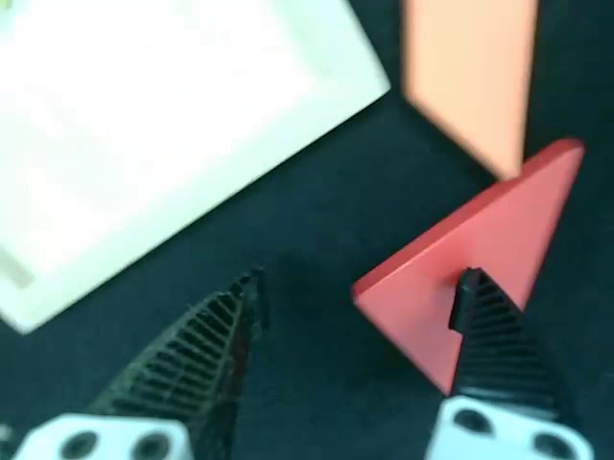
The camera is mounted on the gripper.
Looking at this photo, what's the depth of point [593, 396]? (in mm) 156
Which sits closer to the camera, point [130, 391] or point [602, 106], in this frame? point [130, 391]
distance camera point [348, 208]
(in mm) 123
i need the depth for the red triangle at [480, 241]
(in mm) 124
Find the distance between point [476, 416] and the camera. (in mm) 77
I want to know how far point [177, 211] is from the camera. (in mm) 120
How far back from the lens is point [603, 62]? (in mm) 107
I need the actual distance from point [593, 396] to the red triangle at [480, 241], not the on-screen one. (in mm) 85
